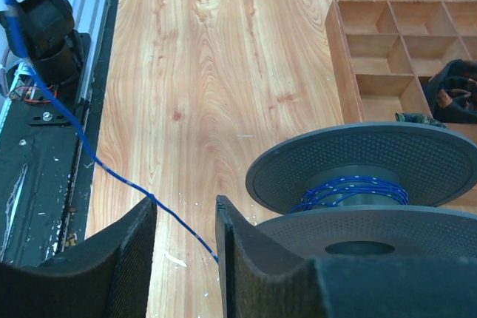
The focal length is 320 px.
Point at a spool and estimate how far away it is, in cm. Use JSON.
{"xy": [415, 159], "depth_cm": 25.0}
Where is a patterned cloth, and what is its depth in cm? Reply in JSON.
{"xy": [467, 92], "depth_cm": 41.6}
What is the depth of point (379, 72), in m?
0.503
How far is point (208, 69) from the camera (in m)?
0.524
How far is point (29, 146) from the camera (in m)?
0.455
